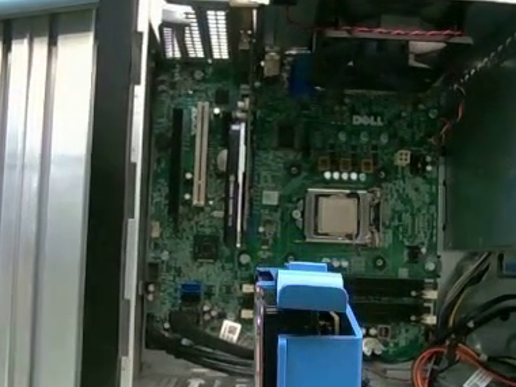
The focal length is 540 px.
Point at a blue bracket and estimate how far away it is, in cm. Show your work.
Position in the image: (317, 365)
Edges: (278, 355), (362, 350)
Size in pixels = √((362 - 278)² + (355 - 350)²) = 84 px
Real size ≈ 2.0 cm
Depth = focal length × real size / size in pixels = 540 × 2.0 / 84 = 12.9 cm
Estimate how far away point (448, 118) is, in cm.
45.7
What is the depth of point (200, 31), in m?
0.393
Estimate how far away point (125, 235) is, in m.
0.297
